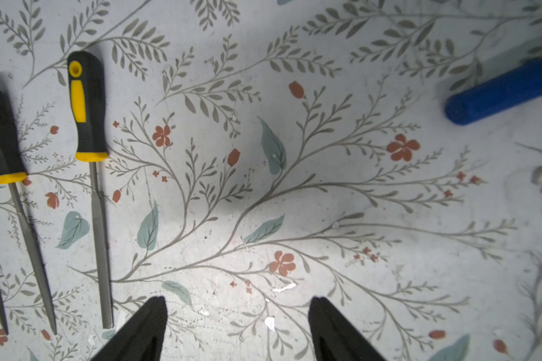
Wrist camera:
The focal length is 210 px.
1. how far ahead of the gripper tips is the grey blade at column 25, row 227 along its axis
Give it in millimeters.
66
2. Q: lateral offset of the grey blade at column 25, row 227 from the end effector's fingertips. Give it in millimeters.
162 left
